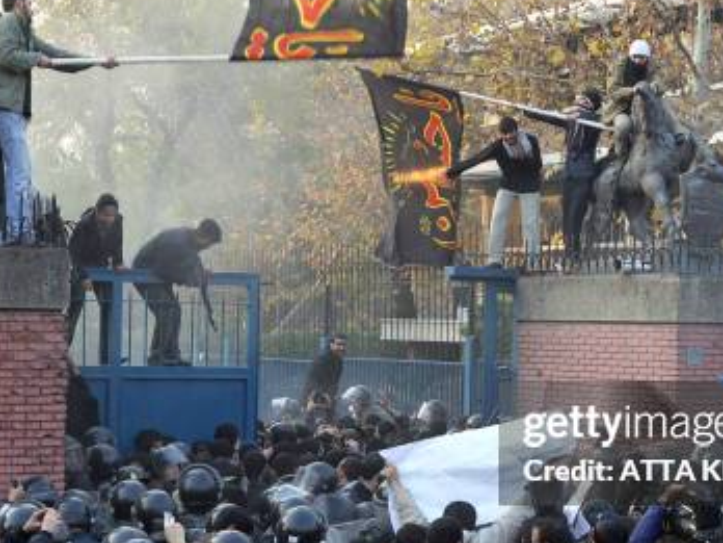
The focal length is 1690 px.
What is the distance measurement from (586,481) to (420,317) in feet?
53.6

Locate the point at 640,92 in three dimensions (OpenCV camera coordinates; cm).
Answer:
(296, -189, 1792)

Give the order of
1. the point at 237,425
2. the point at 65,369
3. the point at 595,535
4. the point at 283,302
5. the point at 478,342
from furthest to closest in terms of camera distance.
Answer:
the point at 283,302 → the point at 478,342 → the point at 237,425 → the point at 65,369 → the point at 595,535

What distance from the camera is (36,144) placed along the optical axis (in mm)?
53024

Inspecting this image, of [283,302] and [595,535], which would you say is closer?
[595,535]

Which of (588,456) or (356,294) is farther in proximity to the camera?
(356,294)

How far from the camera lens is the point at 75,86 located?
173 ft

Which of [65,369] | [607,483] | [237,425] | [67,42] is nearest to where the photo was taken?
[607,483]

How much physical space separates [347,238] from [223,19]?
17154mm

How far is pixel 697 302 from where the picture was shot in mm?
17530

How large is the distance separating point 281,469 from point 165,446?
2169mm

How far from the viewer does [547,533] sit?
8305 millimetres

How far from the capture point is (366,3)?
45.1 feet

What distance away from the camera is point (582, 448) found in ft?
41.6

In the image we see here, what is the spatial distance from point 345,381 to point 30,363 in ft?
39.3

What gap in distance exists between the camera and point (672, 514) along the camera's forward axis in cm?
821

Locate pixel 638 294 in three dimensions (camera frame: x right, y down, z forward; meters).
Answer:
(2.94, 0.24, 17.90)

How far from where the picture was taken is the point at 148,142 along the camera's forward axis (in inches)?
2104

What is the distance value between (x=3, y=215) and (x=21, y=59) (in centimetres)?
135

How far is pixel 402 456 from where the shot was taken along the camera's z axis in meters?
10.8

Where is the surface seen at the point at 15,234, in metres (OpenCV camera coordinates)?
(-2.89, -0.31, 14.19)

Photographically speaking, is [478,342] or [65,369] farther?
[478,342]

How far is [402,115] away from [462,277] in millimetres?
2024
